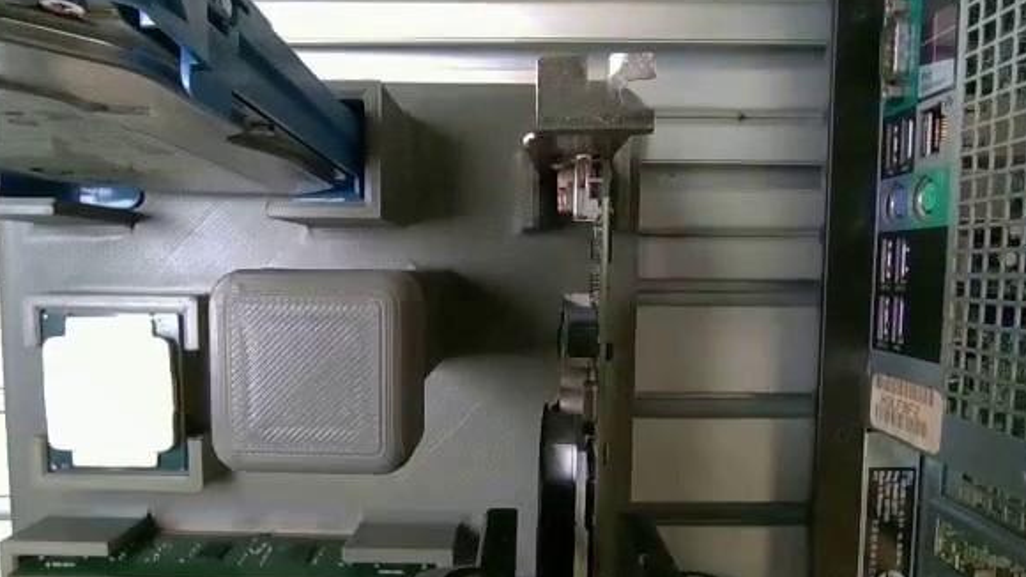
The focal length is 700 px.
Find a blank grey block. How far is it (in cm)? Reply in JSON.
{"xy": [315, 369], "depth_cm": 9.5}
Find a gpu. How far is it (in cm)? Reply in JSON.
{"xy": [565, 471], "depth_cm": 16.4}
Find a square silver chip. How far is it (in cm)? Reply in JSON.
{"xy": [114, 393], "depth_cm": 22.4}
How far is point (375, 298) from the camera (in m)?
0.095
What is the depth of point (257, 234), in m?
0.234
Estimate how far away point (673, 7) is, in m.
0.233
